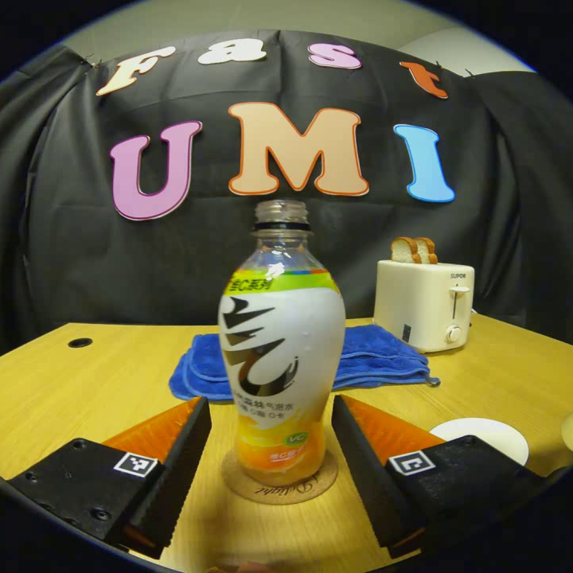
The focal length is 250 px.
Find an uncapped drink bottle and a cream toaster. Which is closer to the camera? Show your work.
Uncapped drink bottle: pixel (282, 334), depth ≈ 9.7 cm
Cream toaster: pixel (423, 304), depth ≈ 33.6 cm
Depths: 9.7 < 33.6
Answer: uncapped drink bottle
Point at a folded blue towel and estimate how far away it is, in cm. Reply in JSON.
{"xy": [378, 359], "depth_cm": 29.2}
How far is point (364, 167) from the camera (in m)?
0.555
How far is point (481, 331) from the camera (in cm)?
40.9
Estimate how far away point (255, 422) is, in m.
0.114
